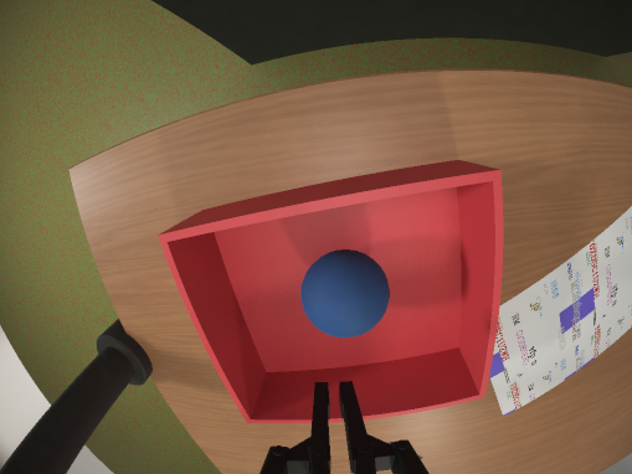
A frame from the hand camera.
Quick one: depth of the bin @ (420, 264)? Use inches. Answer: about 9.4in
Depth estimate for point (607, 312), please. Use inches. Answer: about 9.3in
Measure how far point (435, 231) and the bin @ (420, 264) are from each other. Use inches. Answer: about 1.3in
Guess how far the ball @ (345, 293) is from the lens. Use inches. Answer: about 7.2in
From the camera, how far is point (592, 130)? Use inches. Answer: about 7.0in
